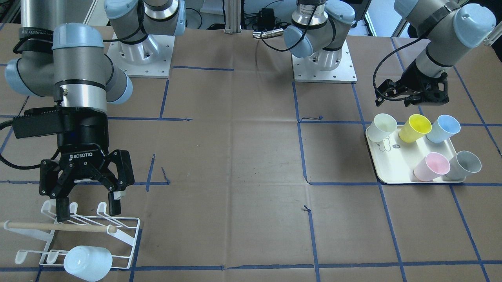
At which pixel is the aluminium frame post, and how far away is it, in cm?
(233, 8), 109.0 cm
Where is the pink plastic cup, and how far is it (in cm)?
(434, 165), 87.5 cm
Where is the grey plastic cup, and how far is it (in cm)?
(464, 163), 87.9 cm
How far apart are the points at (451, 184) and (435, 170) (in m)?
0.108
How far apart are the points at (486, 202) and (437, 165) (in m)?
0.194
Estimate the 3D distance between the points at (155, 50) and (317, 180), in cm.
79.0
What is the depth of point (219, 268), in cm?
73.2
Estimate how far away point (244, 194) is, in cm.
83.5
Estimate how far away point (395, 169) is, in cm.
90.5
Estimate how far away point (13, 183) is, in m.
0.824
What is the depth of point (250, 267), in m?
0.740
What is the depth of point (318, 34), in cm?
88.2
